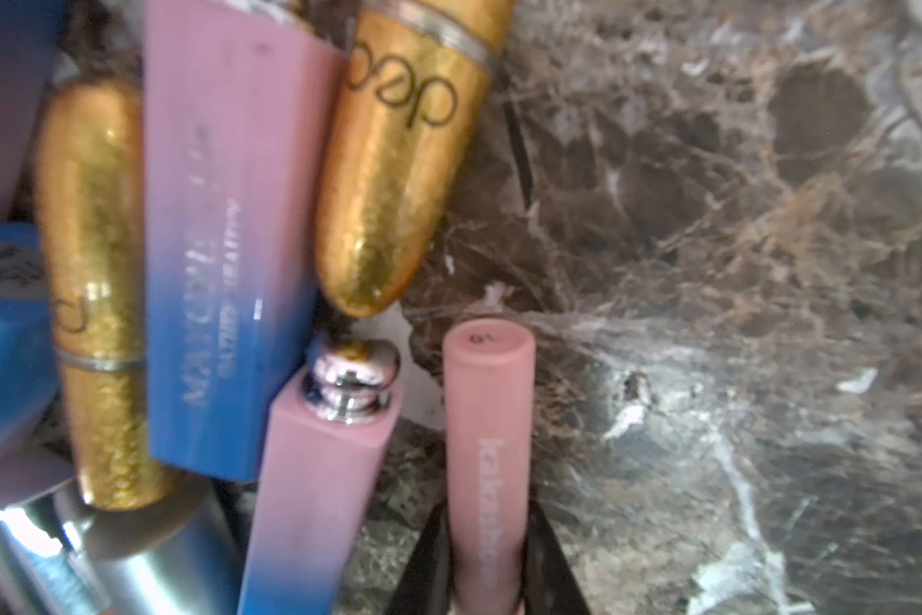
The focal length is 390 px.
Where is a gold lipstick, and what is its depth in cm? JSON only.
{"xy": [439, 3], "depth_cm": 4.7}
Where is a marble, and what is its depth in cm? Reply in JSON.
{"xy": [753, 209], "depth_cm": 7.0}
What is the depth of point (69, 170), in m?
0.06
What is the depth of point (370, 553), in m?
0.10
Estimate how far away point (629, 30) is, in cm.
6.1
